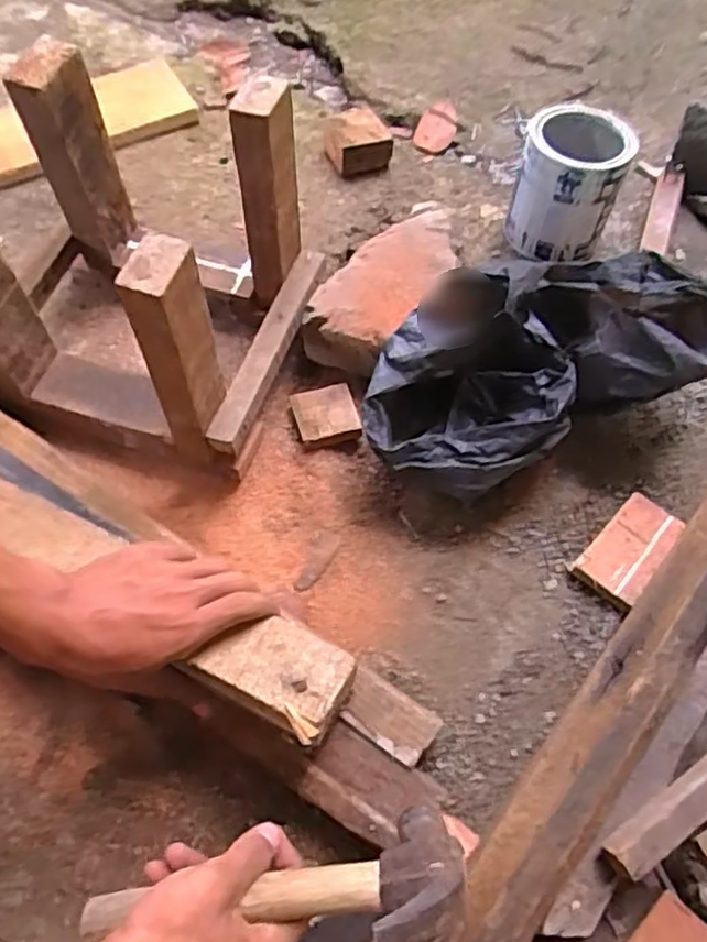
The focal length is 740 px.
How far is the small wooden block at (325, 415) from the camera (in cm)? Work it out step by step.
Opposite edges: (294, 424), (357, 409)
Physical size ≈ 6.4 cm
Apparent size = √((357 − 294)² + (424 − 409)²) = 65 px
Distance = focal length × physical size ÷ apparent size = 740 × 6.4 ÷ 65 = 72.9 cm
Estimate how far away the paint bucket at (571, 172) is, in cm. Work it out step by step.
Opposite edges: (587, 105), (554, 261)
Physical size ≈ 17.5 cm
Apparent size = √((587 − 554)² + (261 − 105)²) = 159 px
Distance = focal length × physical size ÷ apparent size = 740 × 17.5 ÷ 159 = 81.4 cm
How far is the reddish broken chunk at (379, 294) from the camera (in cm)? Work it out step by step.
Opposite edges: (442, 209), (318, 364)
Physical size ≈ 20.6 cm
Apparent size = √((442 − 318)² + (364 − 209)²) = 198 px
Distance = focal length × physical size ÷ apparent size = 740 × 20.6 ÷ 198 = 77.0 cm
